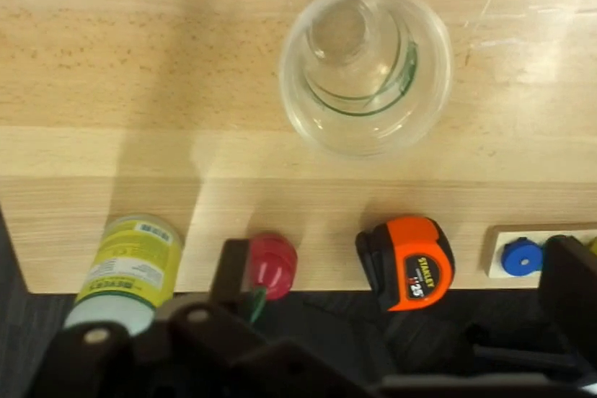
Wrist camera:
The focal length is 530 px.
Determine the physical width of the orange-black tape measure.
=> In reality, the orange-black tape measure is 74 mm wide.
